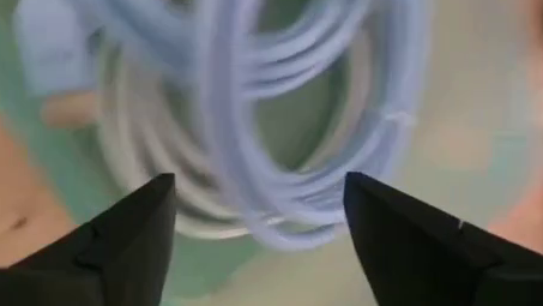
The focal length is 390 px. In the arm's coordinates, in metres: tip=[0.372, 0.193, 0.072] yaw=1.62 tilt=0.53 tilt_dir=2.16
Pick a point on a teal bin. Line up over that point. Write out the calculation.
Teal bin: pixel (241, 287)
Where the gripper would land: (180, 152)
Gap right in the image ≈ 0.036 m
Gap up in the image ≈ -0.076 m
Image right, in the arm's axes = (cos(yaw), sin(yaw)) = (cos(1.62), sin(1.62)) = (-0.049, 0.999)
Image up, in the arm's axes = (-sin(yaw), cos(yaw)) = (-0.999, -0.049)
Move = gap right × image right + gap up × image up = 0.036 × (-0.049, 0.999) + (-0.076) × (-0.999, -0.049) = (0.074, 0.040) m
Target = tip + move = (0.372, 0.193) + (0.074, 0.040) = (0.446, 0.233) m
Length of the move = √(0.074² + 0.040²) = 0.084 m
Lined up before moving (within 0.02 m)? 0.084 ≥ 0.02, so no
